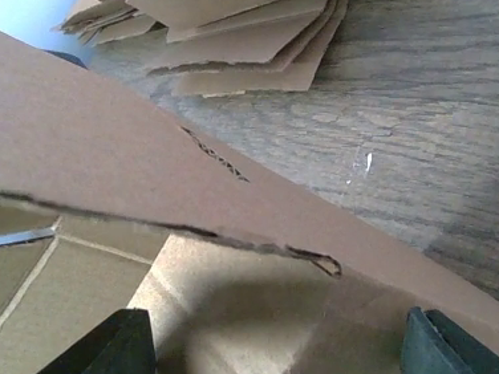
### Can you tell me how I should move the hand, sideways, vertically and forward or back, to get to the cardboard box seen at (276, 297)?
Head 0.0cm to the left, 0.8cm up and 0.2cm forward.

